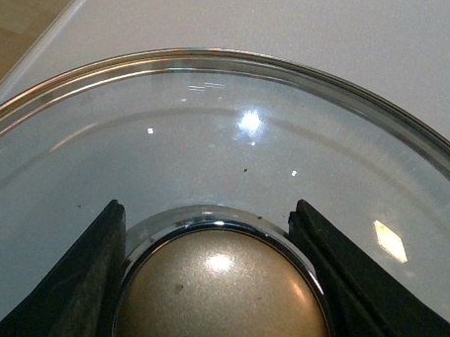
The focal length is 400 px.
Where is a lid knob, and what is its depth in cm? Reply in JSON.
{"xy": [221, 307], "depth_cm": 7.5}
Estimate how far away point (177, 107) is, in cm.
18.8
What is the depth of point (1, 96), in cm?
21.5
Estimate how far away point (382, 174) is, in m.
0.164
